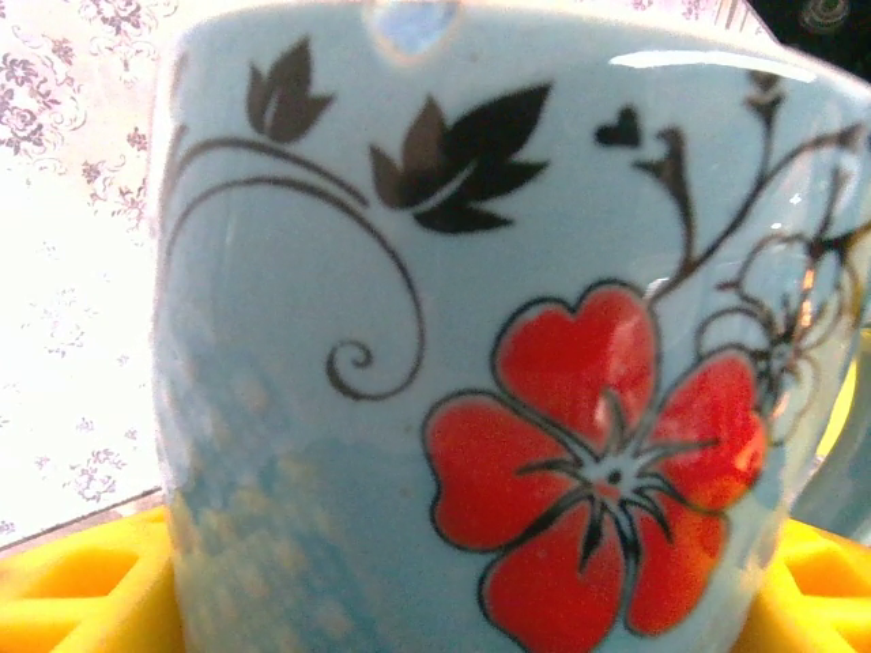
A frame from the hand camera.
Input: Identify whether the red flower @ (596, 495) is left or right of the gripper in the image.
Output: Right.
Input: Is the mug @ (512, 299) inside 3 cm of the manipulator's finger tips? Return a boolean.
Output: False
